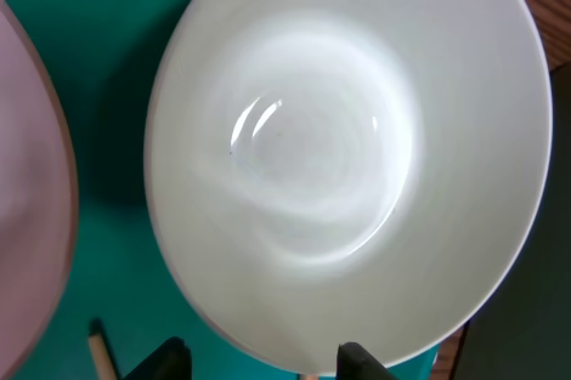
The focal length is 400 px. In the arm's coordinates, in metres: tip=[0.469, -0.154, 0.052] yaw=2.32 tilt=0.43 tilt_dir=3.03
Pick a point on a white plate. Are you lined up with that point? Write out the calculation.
White plate: at (349, 152)
Where the gripper would land: (254, 348)
Offset right in the image ≈ 0.051 m
Offset up in the image ≈ 0.049 m
Image right, in the arm's axes = (cos(yaw), sin(yaw)) = (cos(2.32), sin(2.32)) = (-0.681, 0.732)
Image up, in the arm's axes = (-sin(yaw), cos(yaw)) = (-0.732, -0.681)
Move = offset right × image right + offset up × image up = 0.051 × (-0.681, 0.732) + 0.049 × (-0.732, -0.681) = (-0.071, 0.004) m
New position = tip + move = (0.469, -0.154) + (-0.071, 0.004) = (0.398, -0.150) m
Distance to move = √((-0.071)² + 0.004²) = 0.071 m
Lined up (within 0.02 m)? 0.071 ≥ 0.02, so no
